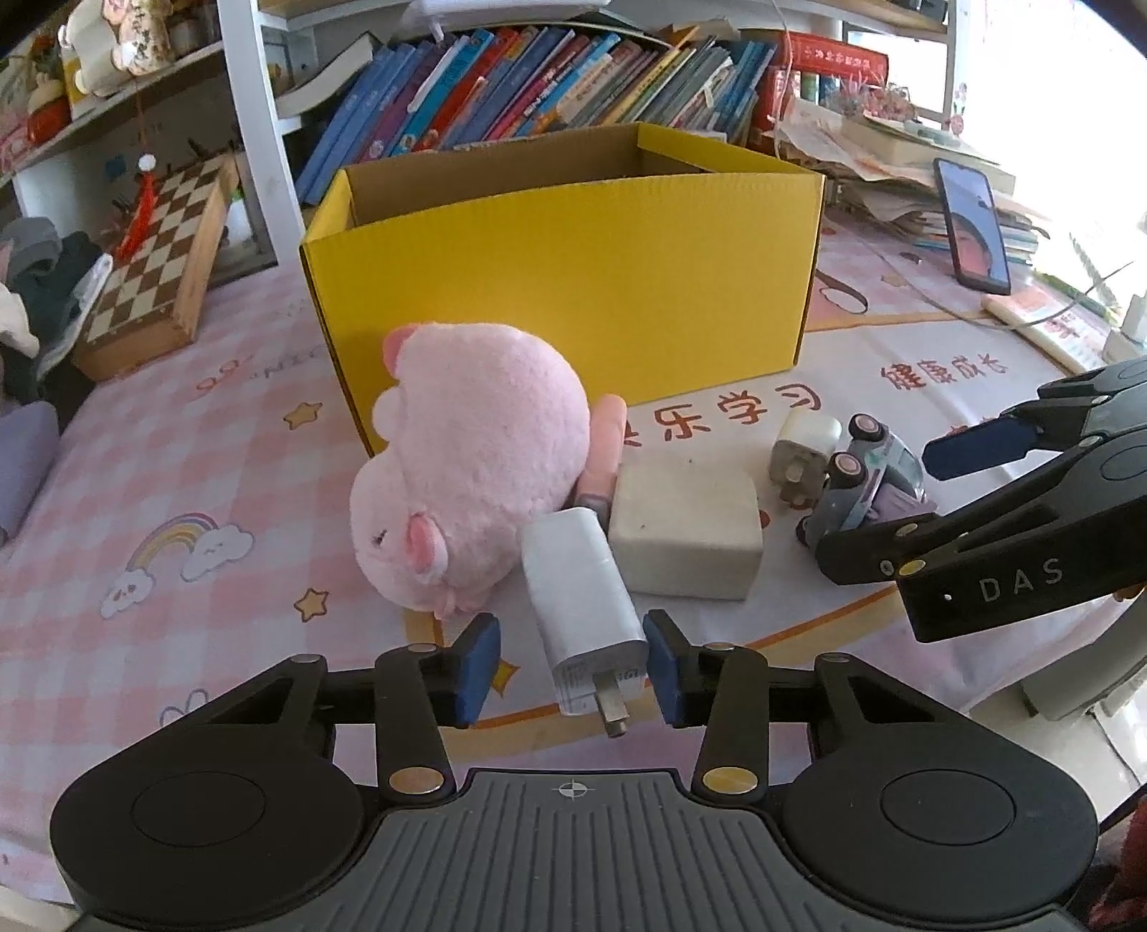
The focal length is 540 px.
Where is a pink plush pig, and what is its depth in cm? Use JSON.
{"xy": [472, 459], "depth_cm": 16.6}
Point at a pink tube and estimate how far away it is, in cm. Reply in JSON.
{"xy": [602, 451], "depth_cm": 21.4}
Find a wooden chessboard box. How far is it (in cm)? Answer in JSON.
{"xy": [158, 264], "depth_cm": 37.6}
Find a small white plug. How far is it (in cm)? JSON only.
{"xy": [802, 445], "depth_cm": 20.7}
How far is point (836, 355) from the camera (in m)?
0.307
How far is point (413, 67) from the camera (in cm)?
46.4
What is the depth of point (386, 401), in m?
0.183
